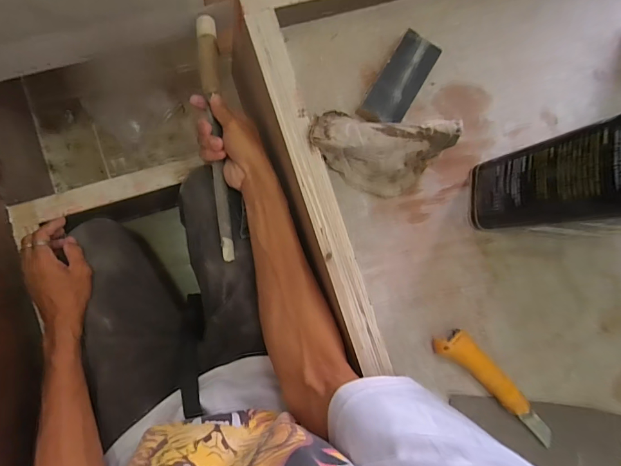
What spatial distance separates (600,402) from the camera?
51.1cm

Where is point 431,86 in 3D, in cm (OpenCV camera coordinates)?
(15.4, -19.1, 49.5)

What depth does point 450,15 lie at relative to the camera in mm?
506

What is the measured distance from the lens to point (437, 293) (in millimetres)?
475

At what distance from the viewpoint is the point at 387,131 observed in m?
0.414

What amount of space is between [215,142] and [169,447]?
12.82 inches

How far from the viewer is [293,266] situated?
0.418 metres

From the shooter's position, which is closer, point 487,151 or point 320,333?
point 320,333

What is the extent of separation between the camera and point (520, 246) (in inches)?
19.62

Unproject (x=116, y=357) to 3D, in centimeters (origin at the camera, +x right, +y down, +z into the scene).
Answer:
(-24.7, 15.7, 44.7)

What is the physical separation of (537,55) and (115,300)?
65.5 centimetres

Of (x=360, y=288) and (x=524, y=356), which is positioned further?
(x=524, y=356)

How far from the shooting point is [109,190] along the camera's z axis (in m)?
0.536

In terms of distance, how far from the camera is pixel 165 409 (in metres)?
0.435

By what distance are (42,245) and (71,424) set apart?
8.62 inches

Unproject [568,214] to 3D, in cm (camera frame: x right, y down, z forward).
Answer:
(23.1, -1.8, 36.3)

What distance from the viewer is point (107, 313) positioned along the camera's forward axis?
458 mm

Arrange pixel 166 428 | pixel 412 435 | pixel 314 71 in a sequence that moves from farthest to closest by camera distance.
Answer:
pixel 314 71, pixel 166 428, pixel 412 435

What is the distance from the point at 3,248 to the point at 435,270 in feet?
1.879

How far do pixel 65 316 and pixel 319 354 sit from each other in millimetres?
310

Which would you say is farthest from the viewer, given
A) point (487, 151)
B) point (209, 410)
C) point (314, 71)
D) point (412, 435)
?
point (487, 151)

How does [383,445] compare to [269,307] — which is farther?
[269,307]

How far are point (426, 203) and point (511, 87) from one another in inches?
7.73
